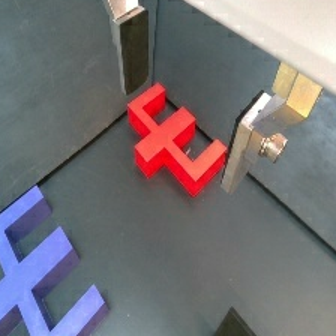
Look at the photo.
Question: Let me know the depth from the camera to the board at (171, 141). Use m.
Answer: 0.35 m

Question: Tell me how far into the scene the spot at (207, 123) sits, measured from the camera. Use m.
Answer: 0.39 m

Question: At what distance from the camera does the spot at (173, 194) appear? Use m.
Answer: 0.34 m

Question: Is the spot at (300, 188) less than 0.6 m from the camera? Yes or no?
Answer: Yes

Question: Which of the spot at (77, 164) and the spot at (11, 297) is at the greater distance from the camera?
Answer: The spot at (77, 164)

